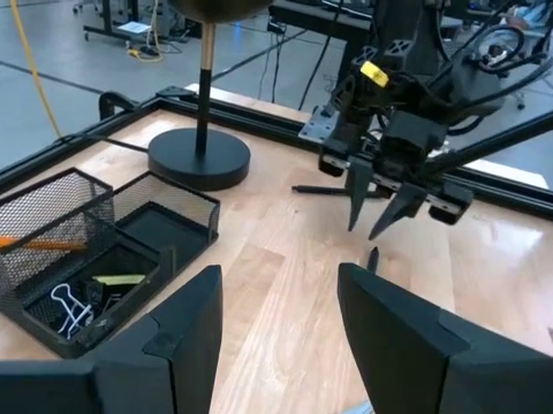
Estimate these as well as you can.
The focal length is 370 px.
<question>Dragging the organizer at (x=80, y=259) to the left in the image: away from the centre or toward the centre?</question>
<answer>away from the centre</answer>
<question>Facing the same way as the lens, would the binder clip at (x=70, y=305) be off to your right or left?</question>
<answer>left</answer>
